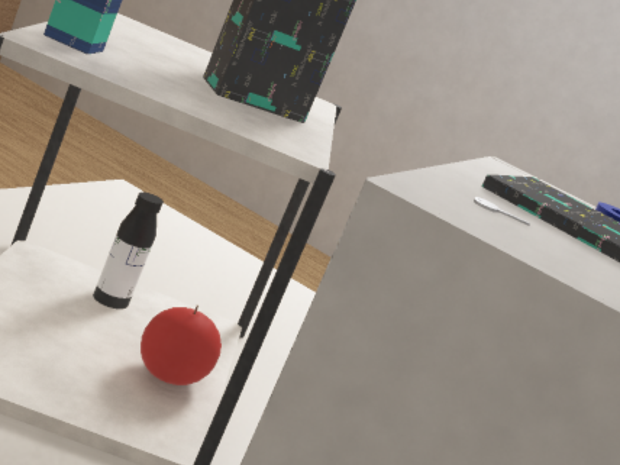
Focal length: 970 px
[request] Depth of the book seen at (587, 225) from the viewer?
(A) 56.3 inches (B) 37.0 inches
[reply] B
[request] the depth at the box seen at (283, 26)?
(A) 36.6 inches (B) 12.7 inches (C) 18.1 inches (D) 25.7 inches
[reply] A
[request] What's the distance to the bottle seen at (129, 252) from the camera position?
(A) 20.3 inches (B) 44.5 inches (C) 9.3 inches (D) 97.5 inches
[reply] B
